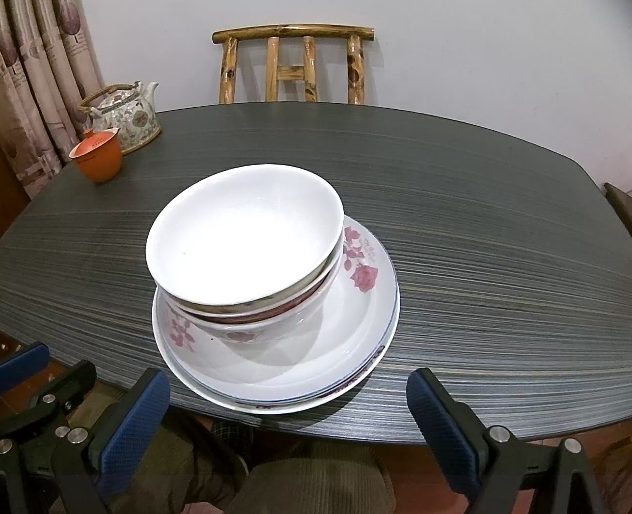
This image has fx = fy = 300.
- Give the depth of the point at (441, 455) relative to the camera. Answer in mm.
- Depth: 75 millimeters.
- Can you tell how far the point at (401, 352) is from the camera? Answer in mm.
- I'd say 219 millimeters.
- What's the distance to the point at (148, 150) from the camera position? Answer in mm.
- 463 millimeters, roughly.
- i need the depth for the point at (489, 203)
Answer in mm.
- Its depth is about 355 millimeters.
